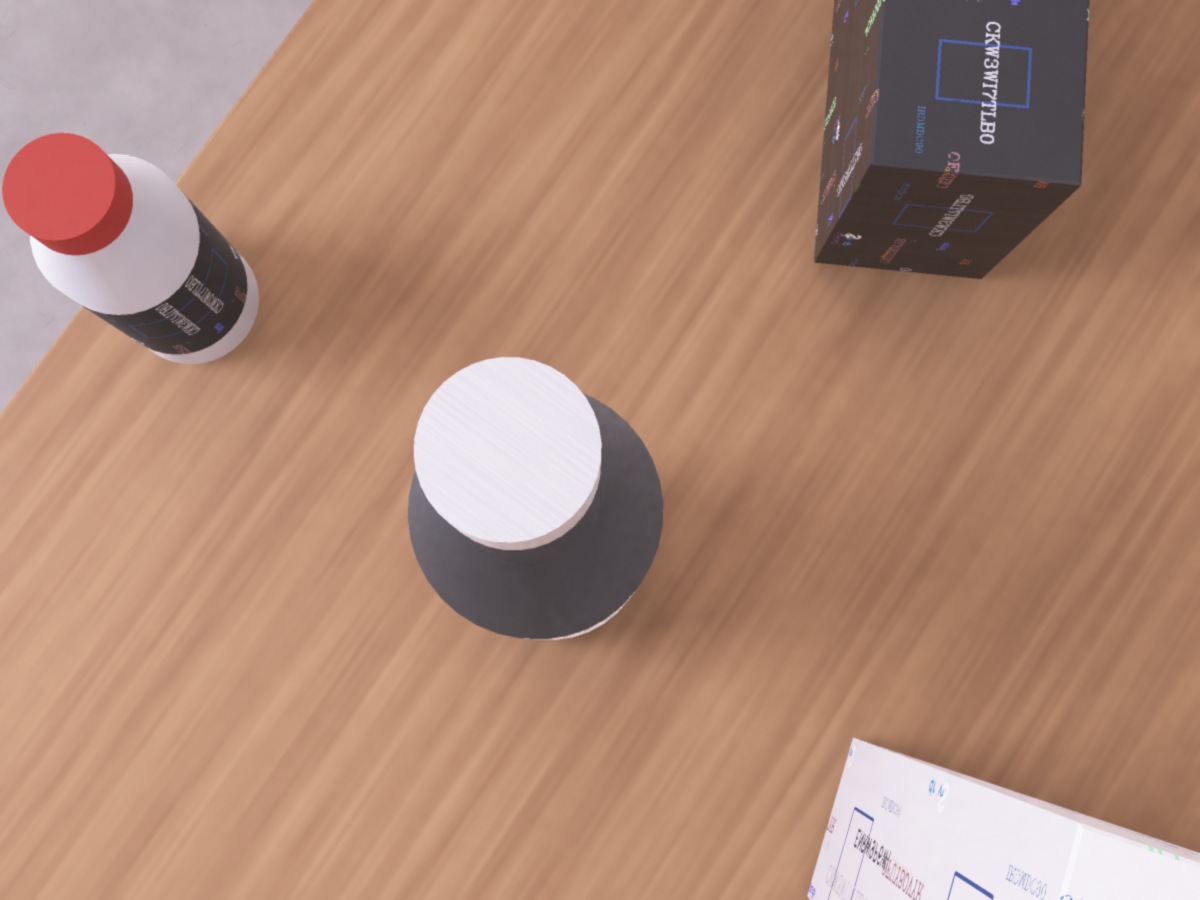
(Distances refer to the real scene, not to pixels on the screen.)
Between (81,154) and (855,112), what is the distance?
0.226 meters

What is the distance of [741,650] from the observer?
420 mm

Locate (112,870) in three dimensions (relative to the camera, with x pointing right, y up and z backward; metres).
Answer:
(-0.162, -0.139, -0.409)

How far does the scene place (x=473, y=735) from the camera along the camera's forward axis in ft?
1.364

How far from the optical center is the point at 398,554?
0.425m

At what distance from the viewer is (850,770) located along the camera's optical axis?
15.91 inches

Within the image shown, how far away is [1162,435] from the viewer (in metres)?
0.432

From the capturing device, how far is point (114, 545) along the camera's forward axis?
0.425 metres

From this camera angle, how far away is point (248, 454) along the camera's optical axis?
16.94 inches

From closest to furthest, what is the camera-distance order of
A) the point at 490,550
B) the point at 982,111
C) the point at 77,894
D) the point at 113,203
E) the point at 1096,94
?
the point at 490,550 < the point at 113,203 < the point at 982,111 < the point at 77,894 < the point at 1096,94

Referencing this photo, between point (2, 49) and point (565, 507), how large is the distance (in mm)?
1267

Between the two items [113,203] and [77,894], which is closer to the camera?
[113,203]

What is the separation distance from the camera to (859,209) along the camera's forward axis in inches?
15.16

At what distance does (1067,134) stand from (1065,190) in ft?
0.051

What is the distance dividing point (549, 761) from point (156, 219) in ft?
0.696

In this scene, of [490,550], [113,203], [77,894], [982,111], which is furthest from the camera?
[77,894]

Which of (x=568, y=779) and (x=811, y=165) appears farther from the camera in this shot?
(x=811, y=165)

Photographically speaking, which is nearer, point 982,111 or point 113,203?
point 113,203

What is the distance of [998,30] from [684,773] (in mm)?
252

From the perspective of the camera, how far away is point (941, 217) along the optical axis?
15.15 inches

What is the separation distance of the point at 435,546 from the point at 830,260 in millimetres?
223

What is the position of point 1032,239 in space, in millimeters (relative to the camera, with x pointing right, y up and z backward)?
(155, 76, -443)

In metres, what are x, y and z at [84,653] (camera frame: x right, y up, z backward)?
(-0.175, -0.069, -0.420)
